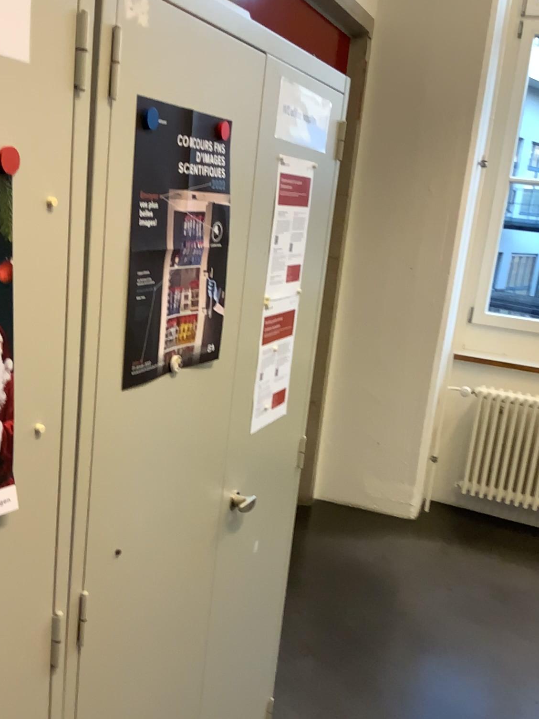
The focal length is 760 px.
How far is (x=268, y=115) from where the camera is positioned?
1.50 meters

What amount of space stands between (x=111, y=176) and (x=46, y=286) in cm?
19

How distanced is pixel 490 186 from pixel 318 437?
63.9 inches

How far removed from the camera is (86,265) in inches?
40.2

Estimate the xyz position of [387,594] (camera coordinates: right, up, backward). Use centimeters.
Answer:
(50, -101, -322)

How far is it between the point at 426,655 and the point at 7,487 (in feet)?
7.49

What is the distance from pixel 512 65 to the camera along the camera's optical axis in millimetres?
3960

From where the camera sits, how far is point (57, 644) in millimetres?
1116

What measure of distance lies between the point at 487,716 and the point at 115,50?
2355 millimetres

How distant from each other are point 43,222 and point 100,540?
0.52 metres

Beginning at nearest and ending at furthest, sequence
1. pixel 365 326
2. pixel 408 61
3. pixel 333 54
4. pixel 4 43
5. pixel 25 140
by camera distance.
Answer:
pixel 4 43
pixel 25 140
pixel 333 54
pixel 408 61
pixel 365 326

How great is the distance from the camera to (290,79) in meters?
1.55

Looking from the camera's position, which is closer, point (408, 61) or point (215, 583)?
point (215, 583)

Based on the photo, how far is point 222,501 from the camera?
5.26 ft

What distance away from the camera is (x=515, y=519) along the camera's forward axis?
407 cm

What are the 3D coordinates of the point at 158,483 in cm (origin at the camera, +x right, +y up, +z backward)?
(-19, -22, -132)

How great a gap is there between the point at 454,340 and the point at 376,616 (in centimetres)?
169

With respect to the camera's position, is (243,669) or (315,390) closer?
(243,669)

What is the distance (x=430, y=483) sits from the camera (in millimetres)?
4283

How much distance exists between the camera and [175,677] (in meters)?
1.57

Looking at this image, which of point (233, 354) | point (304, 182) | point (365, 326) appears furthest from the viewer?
point (365, 326)

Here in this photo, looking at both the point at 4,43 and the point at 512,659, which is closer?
the point at 4,43

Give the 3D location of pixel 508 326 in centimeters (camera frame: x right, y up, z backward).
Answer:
(133, 18, -421)
